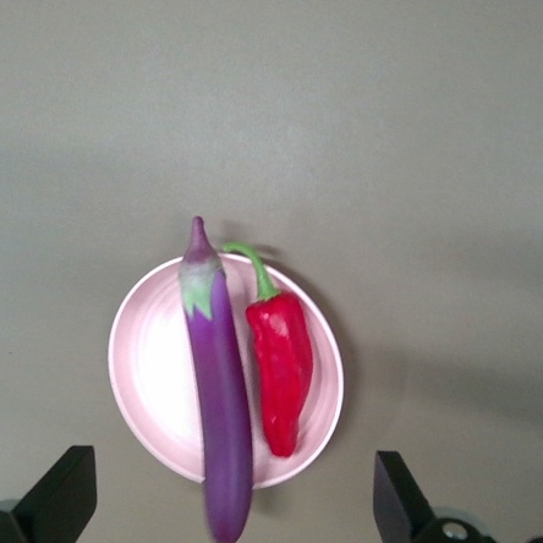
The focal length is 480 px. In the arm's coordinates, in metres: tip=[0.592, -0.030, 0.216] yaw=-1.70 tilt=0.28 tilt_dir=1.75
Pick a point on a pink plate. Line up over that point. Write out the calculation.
Pink plate: pixel (152, 372)
Spot straight below the gripper: (322, 335)
Error right in the image ≈ -0.149 m
Error up in the image ≈ -0.042 m
Image right, in the arm's axes = (cos(yaw), sin(yaw)) = (cos(-1.70), sin(-1.70)) = (-0.129, -0.992)
Image up, in the arm's axes = (-sin(yaw), cos(yaw)) = (0.992, -0.129)
Move = error right × image right + error up × image up = -0.149 × (-0.129, -0.992) + (-0.042) × (0.992, -0.129) = (-0.022, 0.153) m
Goal = tip + move = (0.592, -0.030) + (-0.022, 0.153) = (0.570, 0.123) m
Length of the move = √((-0.022)² + 0.153²) = 0.155 m
Lined up before moving (within 0.02 m)? 0.155 ≥ 0.02, so no
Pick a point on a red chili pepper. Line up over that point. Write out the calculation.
Red chili pepper: pixel (277, 318)
Spot straight below the gripper: (322, 335)
Error right in the image ≈ -0.028 m
Error up in the image ≈ 0.019 m
Image right, in the arm's axes = (cos(yaw), sin(yaw)) = (cos(-1.70), sin(-1.70)) = (-0.129, -0.992)
Image up, in the arm's axes = (-sin(yaw), cos(yaw)) = (0.992, -0.129)
Move = error right × image right + error up × image up = -0.028 × (-0.129, -0.992) + 0.019 × (0.992, -0.129) = (0.022, 0.025) m
Goal = tip + move = (0.592, -0.030) + (0.022, 0.025) = (0.614, -0.005) m
Length of the move = √(0.022² + 0.025²) = 0.033 m
Lined up before moving (within 0.02 m)? 0.033 ≥ 0.02, so no
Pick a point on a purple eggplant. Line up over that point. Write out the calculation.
Purple eggplant: pixel (225, 415)
Spot straight below the gripper: (322, 335)
Error right in the image ≈ -0.064 m
Error up in the image ≈ -0.052 m
Image right, in the arm's axes = (cos(yaw), sin(yaw)) = (cos(-1.70), sin(-1.70)) = (-0.129, -0.992)
Image up, in the arm's axes = (-sin(yaw), cos(yaw)) = (0.992, -0.129)
Move = error right × image right + error up × image up = -0.064 × (-0.129, -0.992) + (-0.052) × (0.992, -0.129) = (-0.043, 0.070) m
Goal = tip + move = (0.592, -0.030) + (-0.043, 0.070) = (0.549, 0.040) m
Length of the move = √((-0.043)² + 0.070²) = 0.082 m
Lined up before moving (within 0.02 m)? 0.082 ≥ 0.02, so no
